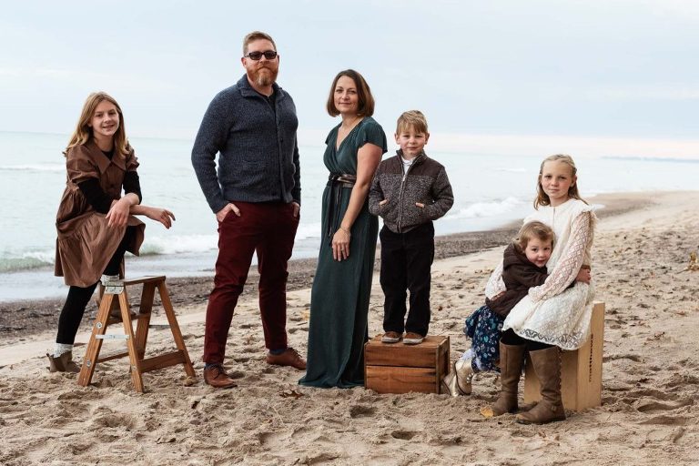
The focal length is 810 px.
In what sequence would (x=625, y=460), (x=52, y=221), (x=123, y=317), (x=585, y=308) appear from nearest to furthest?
(x=625, y=460) → (x=585, y=308) → (x=123, y=317) → (x=52, y=221)

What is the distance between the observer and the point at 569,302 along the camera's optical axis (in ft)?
12.9

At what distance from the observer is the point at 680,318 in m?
6.19

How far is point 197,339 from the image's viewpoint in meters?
6.18

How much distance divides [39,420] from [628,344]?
3.75 metres

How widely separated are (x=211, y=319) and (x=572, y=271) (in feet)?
6.96

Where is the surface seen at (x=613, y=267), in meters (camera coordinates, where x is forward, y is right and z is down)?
(8.98, 2.92, 0.38)

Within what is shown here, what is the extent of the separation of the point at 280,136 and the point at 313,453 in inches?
77.1

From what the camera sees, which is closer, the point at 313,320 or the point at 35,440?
the point at 35,440

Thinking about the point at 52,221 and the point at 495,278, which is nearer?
the point at 495,278

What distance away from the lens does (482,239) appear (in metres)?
14.9

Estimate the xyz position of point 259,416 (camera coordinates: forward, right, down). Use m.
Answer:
(4.20, -0.46, 0.95)

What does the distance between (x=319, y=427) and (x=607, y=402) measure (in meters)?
1.55

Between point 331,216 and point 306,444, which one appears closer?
point 306,444

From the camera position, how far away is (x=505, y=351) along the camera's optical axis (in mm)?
4090

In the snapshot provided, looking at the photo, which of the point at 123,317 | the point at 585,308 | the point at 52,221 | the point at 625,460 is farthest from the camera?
the point at 52,221

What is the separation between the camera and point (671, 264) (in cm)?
895

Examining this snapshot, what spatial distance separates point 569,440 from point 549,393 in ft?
1.10

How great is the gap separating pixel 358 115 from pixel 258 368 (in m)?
1.76

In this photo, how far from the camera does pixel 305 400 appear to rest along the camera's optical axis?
4527 mm

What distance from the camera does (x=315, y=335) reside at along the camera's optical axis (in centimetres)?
488

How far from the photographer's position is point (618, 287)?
7605 mm

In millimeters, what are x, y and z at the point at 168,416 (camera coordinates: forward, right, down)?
(4215, -936, 950)
